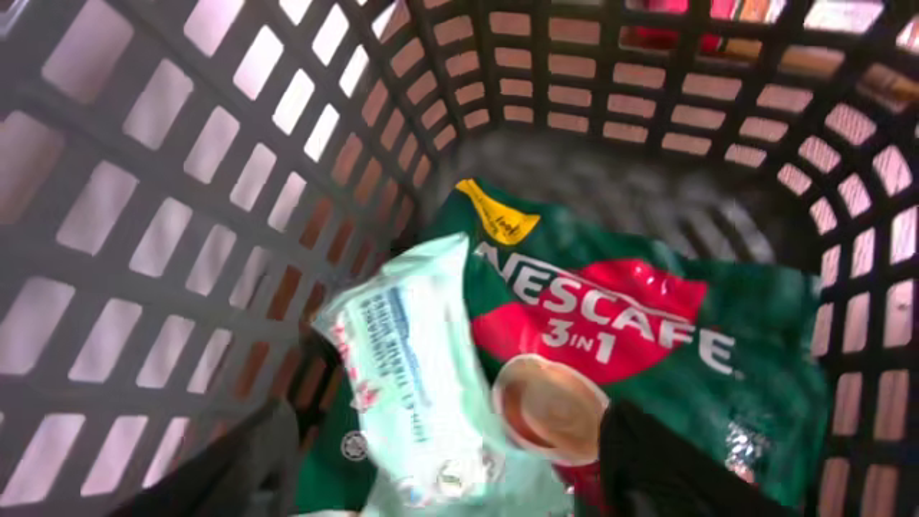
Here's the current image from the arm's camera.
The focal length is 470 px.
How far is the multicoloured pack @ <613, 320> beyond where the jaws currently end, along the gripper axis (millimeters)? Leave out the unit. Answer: 108
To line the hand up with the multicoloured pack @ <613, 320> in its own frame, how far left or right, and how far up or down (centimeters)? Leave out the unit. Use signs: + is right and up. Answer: 6.9, -4.6
